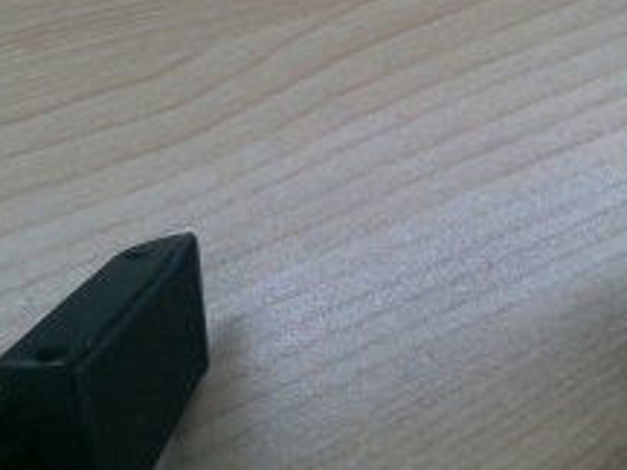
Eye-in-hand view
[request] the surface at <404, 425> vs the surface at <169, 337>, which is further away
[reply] The surface at <404, 425>
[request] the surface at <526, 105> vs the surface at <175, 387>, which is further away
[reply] The surface at <526, 105>
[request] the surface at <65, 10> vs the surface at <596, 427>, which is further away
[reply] The surface at <65, 10>
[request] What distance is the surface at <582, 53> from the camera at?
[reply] ~0.137m
